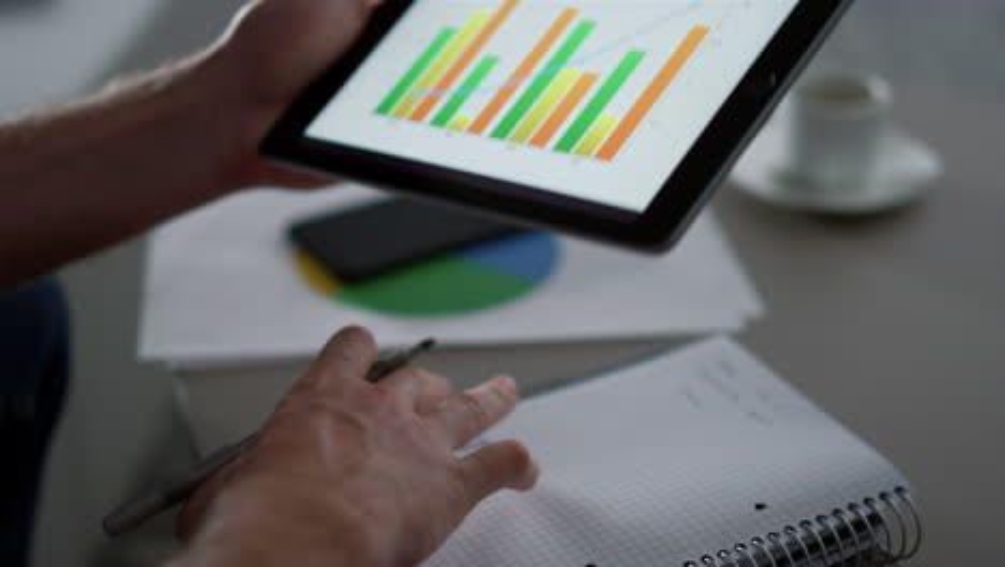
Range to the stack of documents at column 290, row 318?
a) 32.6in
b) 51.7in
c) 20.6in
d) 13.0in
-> a) 32.6in
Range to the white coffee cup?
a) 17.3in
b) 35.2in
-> b) 35.2in
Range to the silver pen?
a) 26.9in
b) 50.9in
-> a) 26.9in
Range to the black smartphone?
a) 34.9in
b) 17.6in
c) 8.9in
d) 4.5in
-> a) 34.9in
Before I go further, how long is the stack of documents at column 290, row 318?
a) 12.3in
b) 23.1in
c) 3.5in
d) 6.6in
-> a) 12.3in
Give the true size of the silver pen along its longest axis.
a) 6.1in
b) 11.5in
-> a) 6.1in
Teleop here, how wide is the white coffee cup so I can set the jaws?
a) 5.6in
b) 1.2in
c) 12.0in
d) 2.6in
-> d) 2.6in
